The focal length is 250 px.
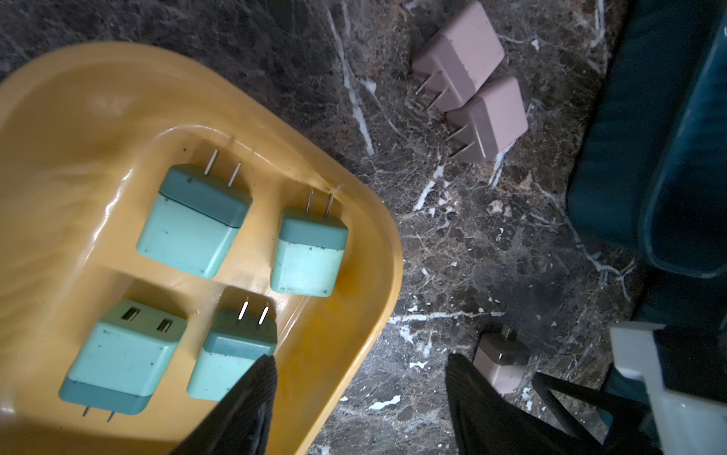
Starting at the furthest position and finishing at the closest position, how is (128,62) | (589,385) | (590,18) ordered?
(589,385) > (590,18) > (128,62)

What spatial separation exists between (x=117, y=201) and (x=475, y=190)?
0.243 metres

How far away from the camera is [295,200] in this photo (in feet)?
0.551

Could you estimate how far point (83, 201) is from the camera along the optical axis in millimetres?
130

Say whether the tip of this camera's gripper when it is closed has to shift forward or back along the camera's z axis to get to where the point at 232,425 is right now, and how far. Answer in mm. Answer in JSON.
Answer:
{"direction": "back", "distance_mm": 30}

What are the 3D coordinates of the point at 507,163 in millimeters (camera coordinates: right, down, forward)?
(126, -47, 215)

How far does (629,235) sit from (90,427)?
399mm

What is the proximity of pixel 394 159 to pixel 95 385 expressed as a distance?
21.2 cm

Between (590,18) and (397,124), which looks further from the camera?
(590,18)

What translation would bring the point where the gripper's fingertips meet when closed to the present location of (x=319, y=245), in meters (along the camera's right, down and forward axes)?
(-0.024, -0.037, 0.057)

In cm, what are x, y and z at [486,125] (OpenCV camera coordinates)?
(8.6, -6.1, 17.1)

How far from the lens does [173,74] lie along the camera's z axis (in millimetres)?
86

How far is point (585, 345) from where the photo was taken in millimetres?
304

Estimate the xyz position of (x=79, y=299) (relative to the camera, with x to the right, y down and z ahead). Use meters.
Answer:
(-0.163, 0.042, 0.148)

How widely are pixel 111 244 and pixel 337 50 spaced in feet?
0.565

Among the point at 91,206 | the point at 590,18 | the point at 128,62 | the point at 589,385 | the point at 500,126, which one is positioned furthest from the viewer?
the point at 589,385

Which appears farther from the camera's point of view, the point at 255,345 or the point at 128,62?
the point at 255,345

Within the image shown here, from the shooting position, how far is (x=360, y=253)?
0.157 m

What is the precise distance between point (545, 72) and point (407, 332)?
0.762 ft

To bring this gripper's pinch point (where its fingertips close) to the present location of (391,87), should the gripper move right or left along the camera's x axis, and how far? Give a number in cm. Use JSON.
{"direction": "right", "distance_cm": 2.2}

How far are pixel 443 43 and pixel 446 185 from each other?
9.0 centimetres

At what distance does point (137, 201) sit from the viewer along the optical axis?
0.478 ft

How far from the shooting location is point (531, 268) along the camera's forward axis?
0.250 meters

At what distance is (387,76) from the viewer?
172 millimetres

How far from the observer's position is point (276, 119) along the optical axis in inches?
3.91

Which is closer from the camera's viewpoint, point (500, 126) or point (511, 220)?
point (500, 126)

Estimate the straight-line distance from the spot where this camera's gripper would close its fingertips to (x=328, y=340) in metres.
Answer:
0.066
